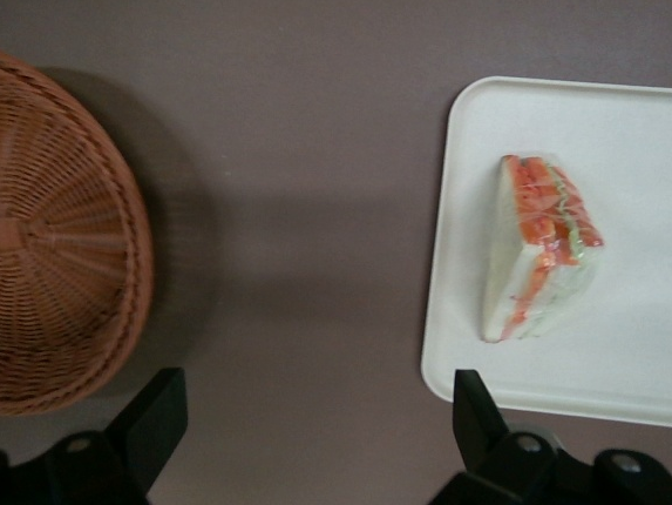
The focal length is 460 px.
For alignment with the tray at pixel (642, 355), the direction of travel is right.
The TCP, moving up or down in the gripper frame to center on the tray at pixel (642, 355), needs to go 8.6 cm down.
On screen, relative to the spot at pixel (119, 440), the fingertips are higher.
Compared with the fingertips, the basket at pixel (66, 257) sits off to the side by 23.6 cm left.
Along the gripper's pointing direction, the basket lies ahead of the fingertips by 22.6 cm.
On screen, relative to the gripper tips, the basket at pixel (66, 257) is higher.
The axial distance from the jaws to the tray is 19.8 cm.
